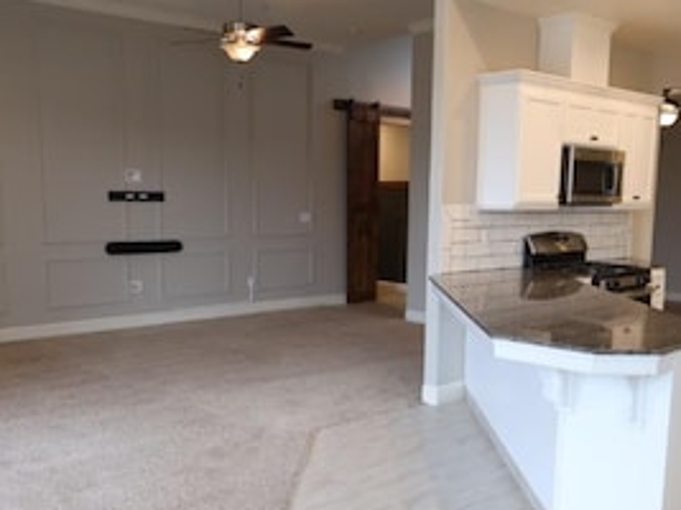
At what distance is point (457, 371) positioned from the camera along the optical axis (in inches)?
195

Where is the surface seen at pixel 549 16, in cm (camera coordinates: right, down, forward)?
(143, -160, 518)

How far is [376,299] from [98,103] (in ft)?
13.6

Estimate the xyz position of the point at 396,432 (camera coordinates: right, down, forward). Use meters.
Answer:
(0.33, 1.06, 4.29)

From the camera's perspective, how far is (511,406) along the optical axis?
3.69m

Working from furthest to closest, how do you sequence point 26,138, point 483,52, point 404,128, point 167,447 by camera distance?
point 404,128 → point 26,138 → point 483,52 → point 167,447

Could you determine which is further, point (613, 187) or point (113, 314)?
point (113, 314)

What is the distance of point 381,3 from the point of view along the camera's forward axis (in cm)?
694

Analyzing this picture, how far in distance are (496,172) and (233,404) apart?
2.26m

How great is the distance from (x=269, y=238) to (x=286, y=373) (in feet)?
9.96

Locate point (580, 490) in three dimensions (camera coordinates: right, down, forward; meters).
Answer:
(0.94, 0.93, 2.82)

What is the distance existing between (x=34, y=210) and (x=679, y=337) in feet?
19.2

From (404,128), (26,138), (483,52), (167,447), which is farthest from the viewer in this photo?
(404,128)

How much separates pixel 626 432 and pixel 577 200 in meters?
2.49

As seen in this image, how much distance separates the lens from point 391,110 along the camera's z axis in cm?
953

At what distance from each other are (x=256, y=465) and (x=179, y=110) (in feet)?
15.8

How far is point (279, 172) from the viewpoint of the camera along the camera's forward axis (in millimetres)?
8470

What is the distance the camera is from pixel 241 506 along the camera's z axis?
10.6 ft

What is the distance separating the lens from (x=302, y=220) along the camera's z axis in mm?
8703

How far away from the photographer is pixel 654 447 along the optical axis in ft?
8.61

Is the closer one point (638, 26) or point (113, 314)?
point (638, 26)

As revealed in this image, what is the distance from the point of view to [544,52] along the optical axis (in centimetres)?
526

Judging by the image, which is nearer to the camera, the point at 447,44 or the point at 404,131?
the point at 447,44
